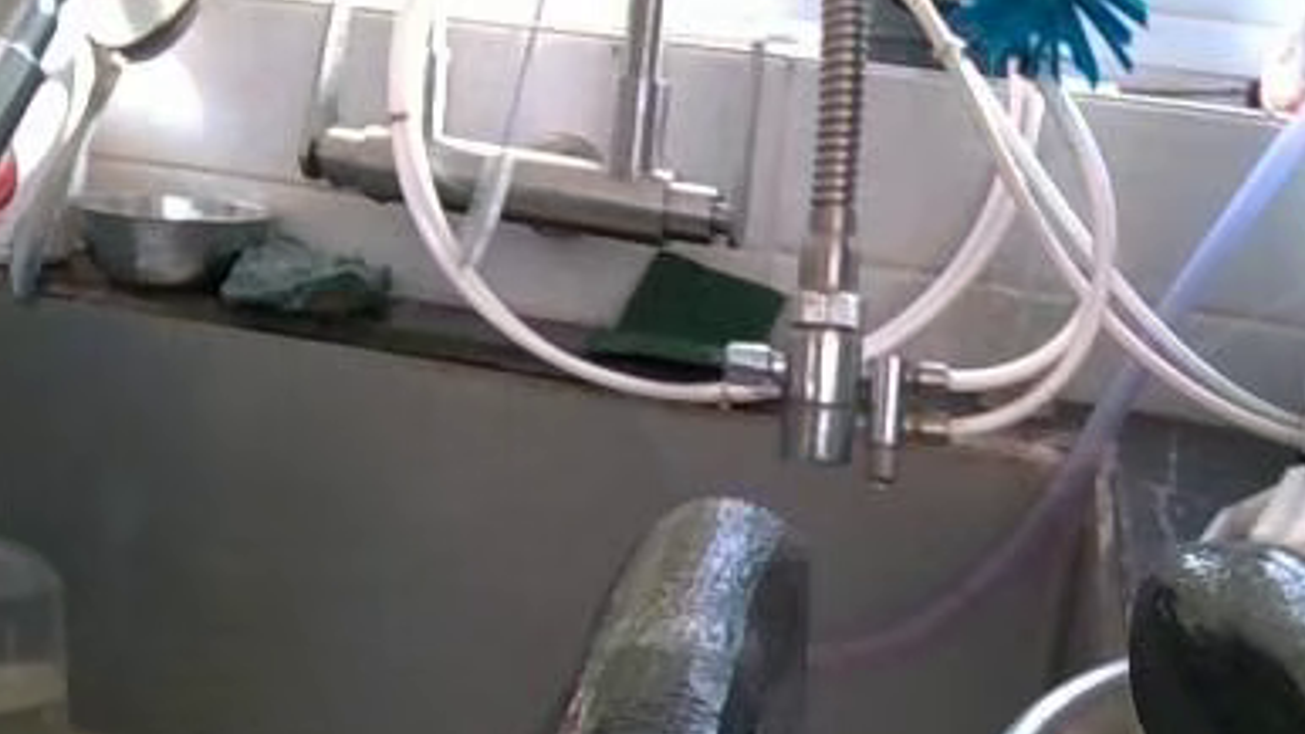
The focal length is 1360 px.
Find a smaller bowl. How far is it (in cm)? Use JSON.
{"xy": [157, 241], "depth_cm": 58.2}
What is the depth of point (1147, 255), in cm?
52.1
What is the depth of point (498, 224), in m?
0.565
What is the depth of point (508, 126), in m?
0.584
